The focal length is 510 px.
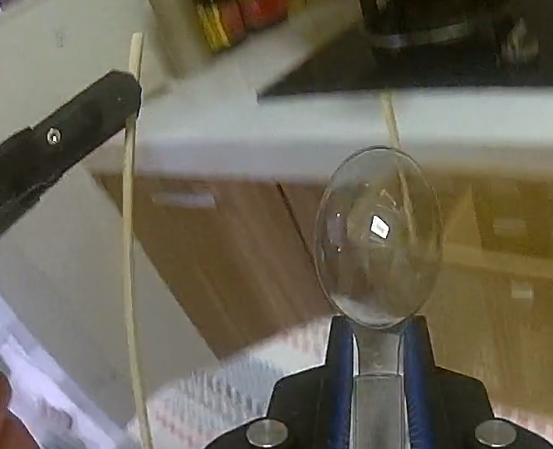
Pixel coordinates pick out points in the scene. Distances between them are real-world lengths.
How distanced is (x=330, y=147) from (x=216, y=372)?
0.23 meters

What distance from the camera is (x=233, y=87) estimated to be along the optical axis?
710 millimetres

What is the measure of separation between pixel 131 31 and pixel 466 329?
79.4cm

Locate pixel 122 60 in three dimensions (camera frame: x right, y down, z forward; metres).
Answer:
(-0.282, -0.283, 0.847)

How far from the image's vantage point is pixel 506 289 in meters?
0.23

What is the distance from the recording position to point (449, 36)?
0.58 m

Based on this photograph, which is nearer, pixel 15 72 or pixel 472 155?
pixel 472 155

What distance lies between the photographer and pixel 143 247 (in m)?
0.92

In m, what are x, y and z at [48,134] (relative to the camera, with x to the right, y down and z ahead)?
(-0.079, -0.029, 0.160)

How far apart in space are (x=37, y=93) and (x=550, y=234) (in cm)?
74.6

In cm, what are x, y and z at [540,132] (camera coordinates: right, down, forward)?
(20.3, -7.2, 35.4)

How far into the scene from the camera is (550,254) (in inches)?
11.25

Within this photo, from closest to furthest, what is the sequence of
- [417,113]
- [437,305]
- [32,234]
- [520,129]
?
[437,305] → [520,129] → [417,113] → [32,234]

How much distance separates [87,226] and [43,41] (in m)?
0.32

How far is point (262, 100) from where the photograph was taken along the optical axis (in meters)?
0.62

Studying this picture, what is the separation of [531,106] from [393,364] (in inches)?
14.00

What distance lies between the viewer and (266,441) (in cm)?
7.7

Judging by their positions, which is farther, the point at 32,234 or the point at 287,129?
the point at 32,234

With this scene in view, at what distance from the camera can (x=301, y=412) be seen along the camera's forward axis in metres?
0.09

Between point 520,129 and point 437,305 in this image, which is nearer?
point 437,305

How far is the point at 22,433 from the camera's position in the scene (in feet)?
0.58

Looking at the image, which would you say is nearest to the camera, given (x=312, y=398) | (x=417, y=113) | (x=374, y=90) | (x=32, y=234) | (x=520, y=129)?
(x=312, y=398)

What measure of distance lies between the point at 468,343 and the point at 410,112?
0.24m
